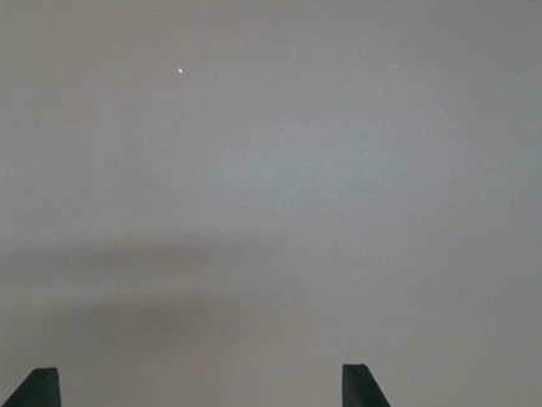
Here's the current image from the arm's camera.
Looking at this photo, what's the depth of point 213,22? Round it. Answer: I'd estimate 0.53 m.
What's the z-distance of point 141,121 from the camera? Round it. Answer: The camera is 0.52 m from point 141,121.
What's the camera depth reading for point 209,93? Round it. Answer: Depth: 0.53 m.
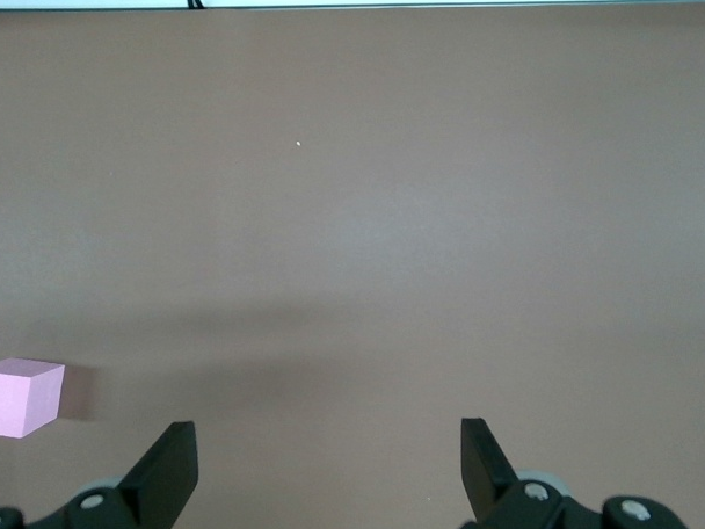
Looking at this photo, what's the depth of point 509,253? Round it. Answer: I'd estimate 0.54 m.
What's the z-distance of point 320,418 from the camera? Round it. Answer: The camera is 0.53 m from point 320,418.
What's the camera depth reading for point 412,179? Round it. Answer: Depth: 0.54 m.
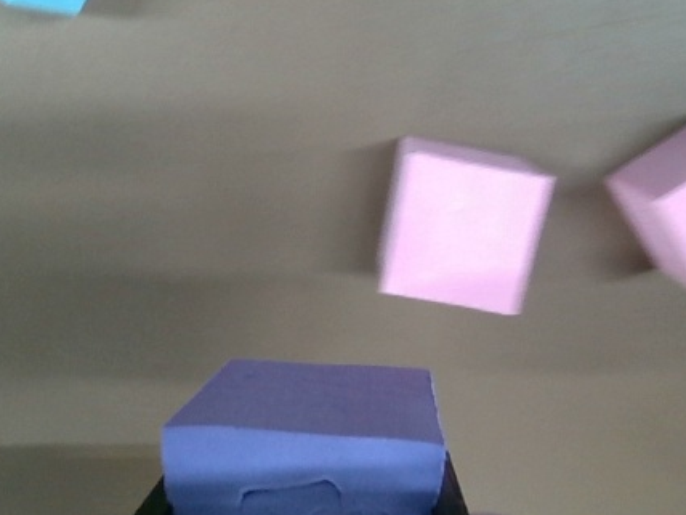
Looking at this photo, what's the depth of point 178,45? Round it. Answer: I'd estimate 0.30 m.
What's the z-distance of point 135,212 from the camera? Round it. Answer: The camera is 0.33 m from point 135,212.
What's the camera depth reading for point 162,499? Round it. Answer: Depth: 0.13 m.
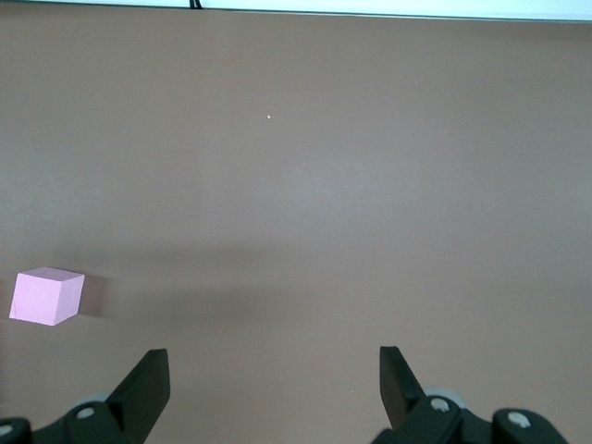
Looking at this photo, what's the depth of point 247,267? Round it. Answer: I'd estimate 0.56 m.
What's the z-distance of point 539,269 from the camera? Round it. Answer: The camera is 0.58 m from point 539,269.
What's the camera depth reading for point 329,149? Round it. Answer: Depth: 0.56 m.
